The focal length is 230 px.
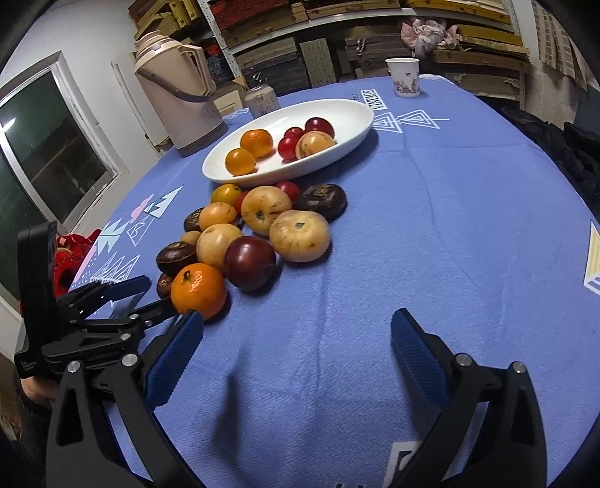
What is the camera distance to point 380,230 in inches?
6.87

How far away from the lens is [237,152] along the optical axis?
0.27 metres

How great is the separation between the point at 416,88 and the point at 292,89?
113.1 cm

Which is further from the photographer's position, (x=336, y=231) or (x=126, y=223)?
(x=126, y=223)

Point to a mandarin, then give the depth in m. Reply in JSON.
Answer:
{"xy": [198, 289], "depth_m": 0.152}

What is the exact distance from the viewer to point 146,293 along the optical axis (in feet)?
0.72

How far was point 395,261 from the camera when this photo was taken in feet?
0.50

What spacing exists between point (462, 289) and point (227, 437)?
179 millimetres

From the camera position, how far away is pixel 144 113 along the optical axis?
1167 millimetres

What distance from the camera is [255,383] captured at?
12.6cm

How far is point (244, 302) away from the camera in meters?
0.17

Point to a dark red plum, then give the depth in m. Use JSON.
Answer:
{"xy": [249, 262], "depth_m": 0.156}

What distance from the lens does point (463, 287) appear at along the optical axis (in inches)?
4.75

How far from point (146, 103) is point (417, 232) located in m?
1.84

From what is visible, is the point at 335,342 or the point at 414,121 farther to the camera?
the point at 414,121

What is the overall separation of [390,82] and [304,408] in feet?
2.23

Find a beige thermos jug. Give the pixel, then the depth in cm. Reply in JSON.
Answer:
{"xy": [176, 89], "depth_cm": 38.6}

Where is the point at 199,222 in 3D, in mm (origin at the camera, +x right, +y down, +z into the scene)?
(-100, -26, 222)

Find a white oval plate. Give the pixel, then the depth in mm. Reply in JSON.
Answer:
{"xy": [352, 116], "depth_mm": 302}

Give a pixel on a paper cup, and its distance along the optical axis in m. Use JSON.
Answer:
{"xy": [403, 76], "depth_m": 0.329}

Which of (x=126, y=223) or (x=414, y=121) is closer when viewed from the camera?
(x=414, y=121)

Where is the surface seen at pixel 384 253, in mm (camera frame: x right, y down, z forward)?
(64, 5, 160)
